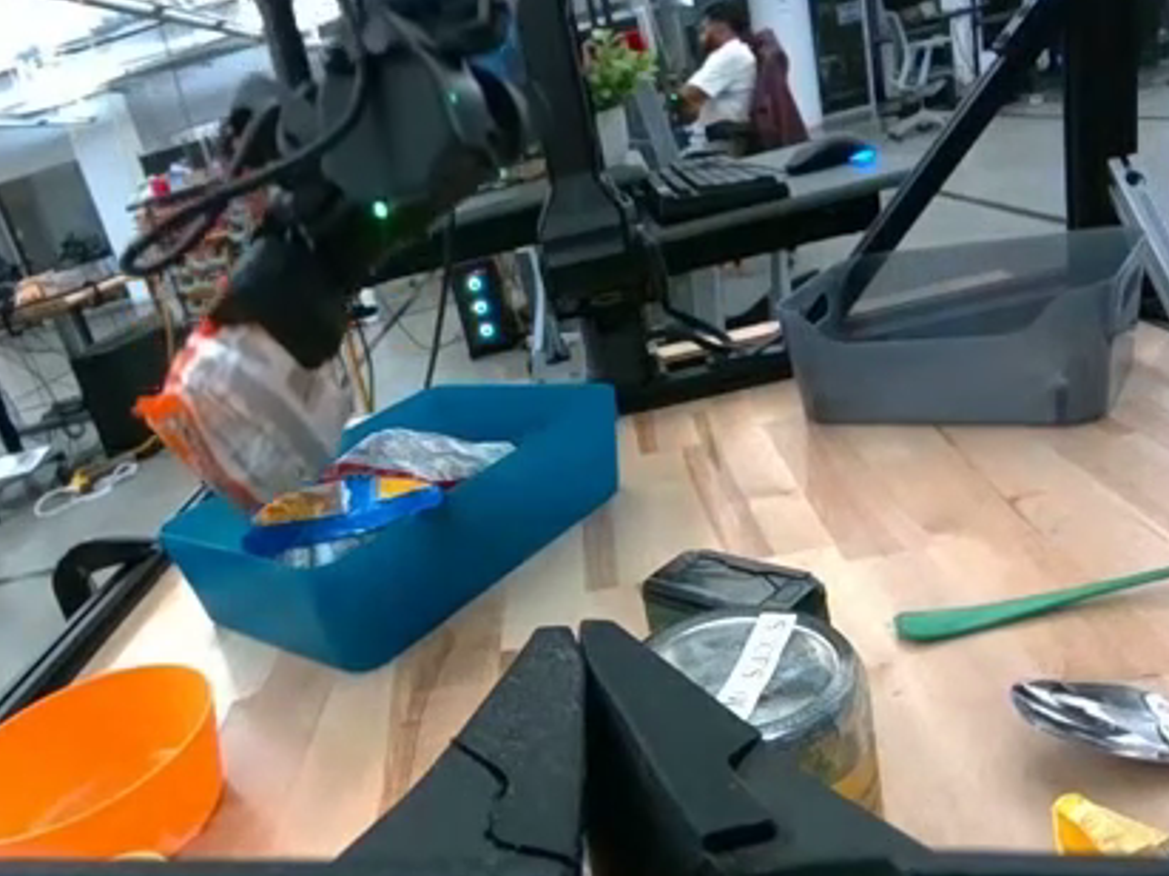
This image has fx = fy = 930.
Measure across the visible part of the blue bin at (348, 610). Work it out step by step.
Physical size ≈ 27.6 cm
Opposite edges: (213, 622), (613, 422)
Apparent size = √((613 − 213)² + (622 − 422)²) = 447 px
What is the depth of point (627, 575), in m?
0.502
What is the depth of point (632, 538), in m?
0.540
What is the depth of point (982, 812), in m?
0.295
